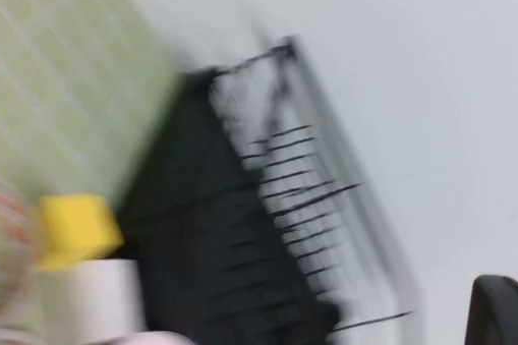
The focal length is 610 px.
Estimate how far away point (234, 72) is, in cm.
69.7
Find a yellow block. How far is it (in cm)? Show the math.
Position in the image: (81, 229)
Edges: (79, 196), (81, 260)
Size in pixels = √((81 − 79)² + (260 − 196)²) = 64 px
True size ≈ 4.4 cm
Depth = focal length × true size ÷ size in pixels = 610 × 4.4 ÷ 64 = 41.9 cm
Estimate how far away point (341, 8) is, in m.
0.659
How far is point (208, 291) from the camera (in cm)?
57.6
